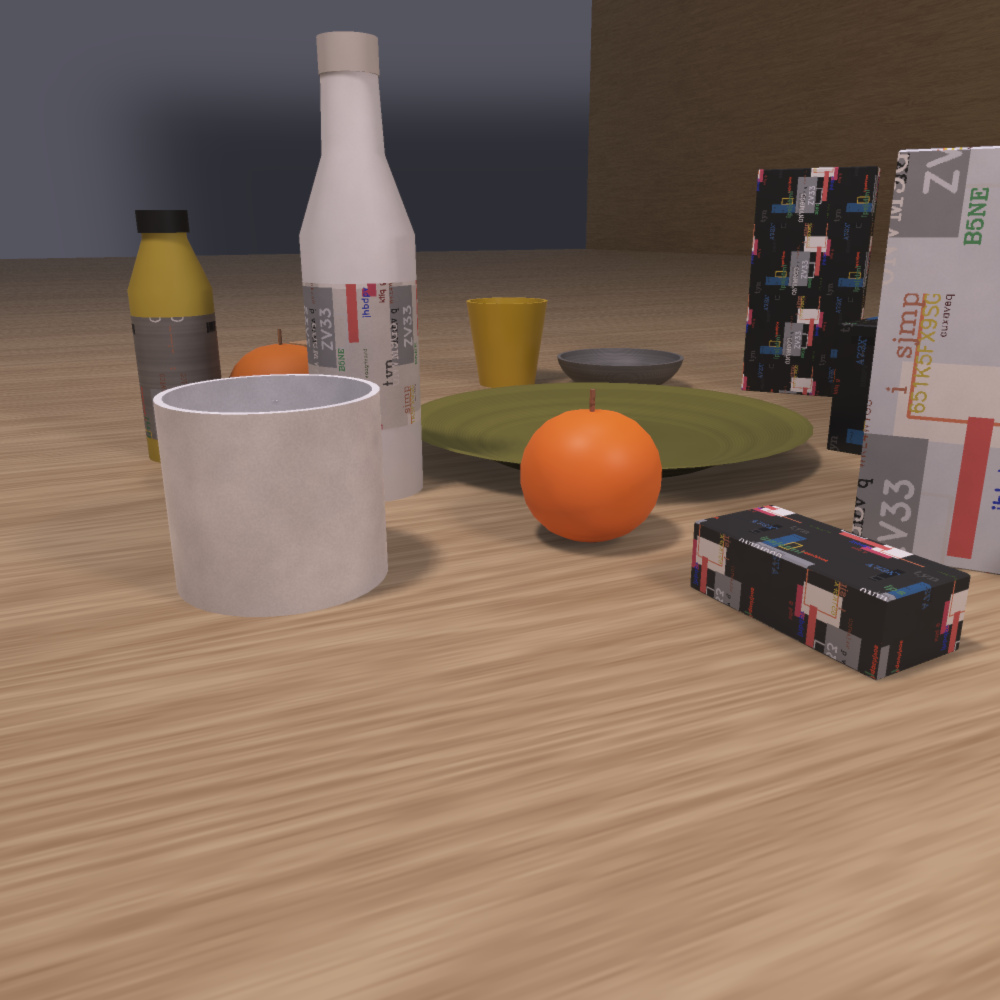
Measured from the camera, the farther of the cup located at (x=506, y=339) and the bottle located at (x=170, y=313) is the cup.
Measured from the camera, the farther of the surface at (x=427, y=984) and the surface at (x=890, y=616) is the surface at (x=890, y=616).
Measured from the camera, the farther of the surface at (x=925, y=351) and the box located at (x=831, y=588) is the surface at (x=925, y=351).
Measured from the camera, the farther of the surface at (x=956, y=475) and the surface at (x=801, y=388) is the surface at (x=801, y=388).
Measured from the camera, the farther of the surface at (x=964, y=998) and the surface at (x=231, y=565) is the surface at (x=231, y=565).
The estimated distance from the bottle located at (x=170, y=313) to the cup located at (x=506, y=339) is 0.328m.
